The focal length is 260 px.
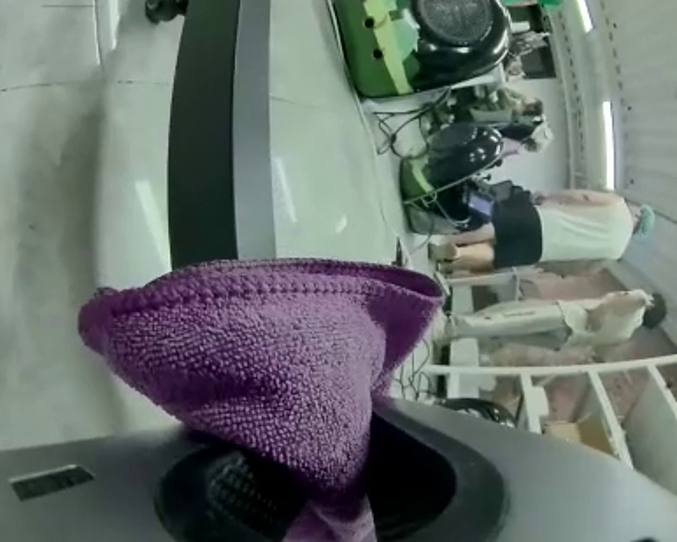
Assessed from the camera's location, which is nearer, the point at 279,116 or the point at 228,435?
the point at 228,435

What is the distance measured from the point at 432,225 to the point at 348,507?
3.515 feet

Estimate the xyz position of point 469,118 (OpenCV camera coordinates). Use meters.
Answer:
(1.295, -1.509, 2.250)

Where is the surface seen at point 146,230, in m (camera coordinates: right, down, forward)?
(-0.148, -0.030, 0.178)

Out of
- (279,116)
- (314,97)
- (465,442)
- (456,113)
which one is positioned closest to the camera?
(465,442)

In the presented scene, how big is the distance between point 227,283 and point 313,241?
366mm

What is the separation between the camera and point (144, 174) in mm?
173

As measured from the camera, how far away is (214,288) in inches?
2.66

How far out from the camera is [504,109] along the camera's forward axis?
6.731 ft

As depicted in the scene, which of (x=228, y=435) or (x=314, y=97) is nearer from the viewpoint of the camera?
(x=228, y=435)

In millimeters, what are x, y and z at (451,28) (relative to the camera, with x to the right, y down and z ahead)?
(243, -520, 422)

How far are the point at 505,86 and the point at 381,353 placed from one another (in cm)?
294.7

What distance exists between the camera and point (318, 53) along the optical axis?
421mm

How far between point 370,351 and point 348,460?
0.036 meters

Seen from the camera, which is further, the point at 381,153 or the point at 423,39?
the point at 381,153

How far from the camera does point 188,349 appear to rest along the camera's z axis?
6.3 centimetres

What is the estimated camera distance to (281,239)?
35.0 centimetres

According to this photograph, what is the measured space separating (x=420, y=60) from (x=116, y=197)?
0.614 meters

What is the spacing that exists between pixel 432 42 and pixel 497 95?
2382mm

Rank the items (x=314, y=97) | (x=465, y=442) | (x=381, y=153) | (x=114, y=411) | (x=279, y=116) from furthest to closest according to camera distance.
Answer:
1. (x=381, y=153)
2. (x=314, y=97)
3. (x=279, y=116)
4. (x=114, y=411)
5. (x=465, y=442)

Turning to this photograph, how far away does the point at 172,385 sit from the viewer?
63 mm

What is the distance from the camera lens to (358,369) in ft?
0.270

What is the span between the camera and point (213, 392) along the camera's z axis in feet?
0.213
